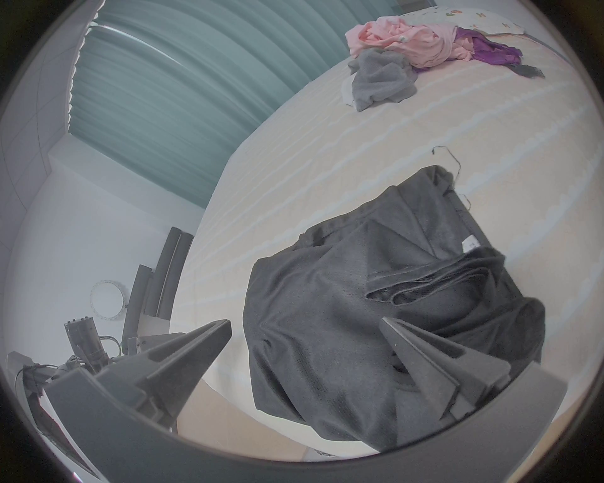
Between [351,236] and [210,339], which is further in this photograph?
[351,236]

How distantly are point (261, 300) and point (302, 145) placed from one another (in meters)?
0.372

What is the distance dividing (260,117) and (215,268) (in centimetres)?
142.7

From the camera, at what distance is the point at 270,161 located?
48.0cm

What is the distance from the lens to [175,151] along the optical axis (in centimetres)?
140.7

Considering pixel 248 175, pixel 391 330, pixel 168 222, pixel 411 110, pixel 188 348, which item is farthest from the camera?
pixel 168 222

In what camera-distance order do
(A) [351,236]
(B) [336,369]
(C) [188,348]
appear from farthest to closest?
(A) [351,236] > (B) [336,369] > (C) [188,348]

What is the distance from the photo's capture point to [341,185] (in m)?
0.234

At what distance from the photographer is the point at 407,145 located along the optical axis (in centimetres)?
17.9

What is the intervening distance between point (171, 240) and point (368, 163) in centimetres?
246.8

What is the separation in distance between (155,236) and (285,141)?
248.5 centimetres

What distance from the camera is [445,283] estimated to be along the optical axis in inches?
3.80

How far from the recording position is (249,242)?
0.351m

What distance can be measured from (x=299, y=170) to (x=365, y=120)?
0.561ft

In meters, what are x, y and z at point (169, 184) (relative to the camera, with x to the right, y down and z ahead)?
(-1.833, -0.801, 1.792)

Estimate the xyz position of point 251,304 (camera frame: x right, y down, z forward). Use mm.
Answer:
(-74, 92, 225)

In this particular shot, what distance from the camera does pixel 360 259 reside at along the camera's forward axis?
151 mm

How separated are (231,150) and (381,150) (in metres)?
1.761

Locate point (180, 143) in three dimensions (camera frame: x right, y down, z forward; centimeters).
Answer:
(-130.8, -106.1, 134.0)

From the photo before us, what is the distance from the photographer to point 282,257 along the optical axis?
0.706 ft

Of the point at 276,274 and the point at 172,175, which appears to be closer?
the point at 276,274

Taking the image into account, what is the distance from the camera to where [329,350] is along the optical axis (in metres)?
0.132

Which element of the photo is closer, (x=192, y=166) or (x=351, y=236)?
(x=351, y=236)
